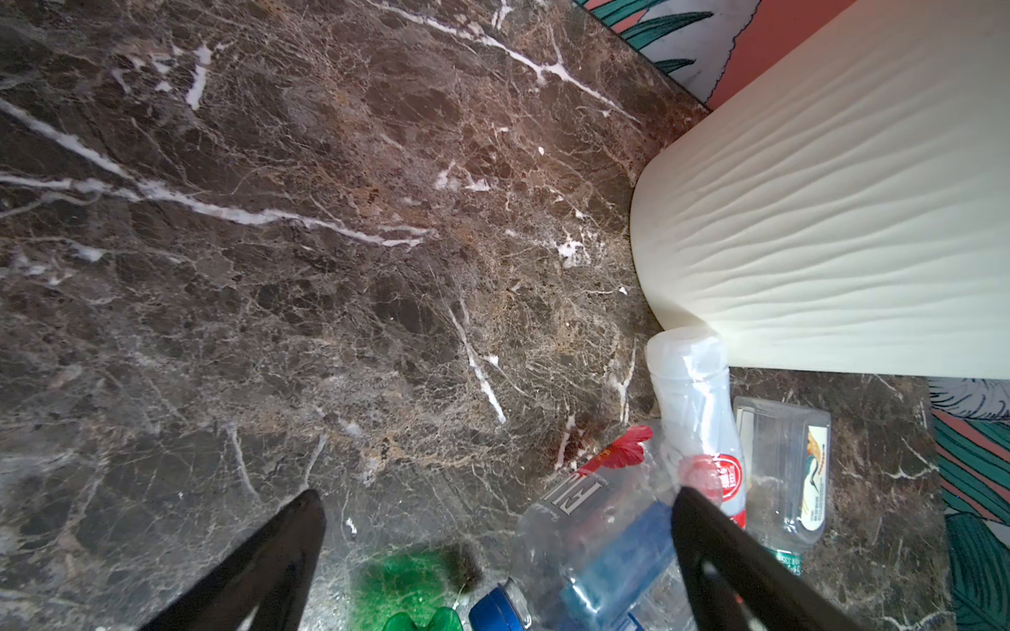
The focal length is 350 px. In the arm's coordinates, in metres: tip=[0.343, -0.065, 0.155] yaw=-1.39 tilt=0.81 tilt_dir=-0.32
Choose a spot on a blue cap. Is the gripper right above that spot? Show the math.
Blue cap: pixel (500, 612)
Spot straight below the gripper: (393, 443)
Offset right in the picture: about 0.053 m
Offset up in the picture: about -0.080 m
Picture right, in the arm's axes = (cos(yaw), sin(yaw)) = (cos(-1.39), sin(-1.39)) = (0.180, -0.984)
Picture up, in the arm's axes = (-sin(yaw), cos(yaw)) = (0.984, 0.180)
Move = offset right * picture right + offset up * picture up = 0.053 * (0.180, -0.984) + (-0.080) * (0.984, 0.180) = (-0.069, -0.067) m
Goal = tip + move = (0.343, -0.065) + (-0.069, -0.067) = (0.274, -0.132) m
Distance to move = sqrt((-0.069)^2 + (-0.067)^2) = 0.096 m
Lined up (within 0.02 m)? 0.096 >= 0.02, so no
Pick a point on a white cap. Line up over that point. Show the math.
White cap: pixel (685, 353)
Spot straight below the gripper: (393, 443)
Offset right in the picture: about 0.197 m
Offset up in the picture: about 0.053 m
Picture right, in the arm's axes = (cos(yaw), sin(yaw)) = (cos(-1.39), sin(-1.39)) = (0.180, -0.984)
Picture up, in the arm's axes = (-sin(yaw), cos(yaw)) = (0.984, 0.180)
Move = offset right * picture right + offset up * picture up = 0.197 * (0.180, -0.984) + 0.053 * (0.984, 0.180) = (0.088, -0.184) m
Goal = tip + move = (0.343, -0.065) + (0.088, -0.184) = (0.431, -0.249) m
Distance to move = sqrt(0.088^2 + (-0.184)^2) = 0.204 m
Lined up before moving (within 0.02 m)? 0.204 >= 0.02, so no
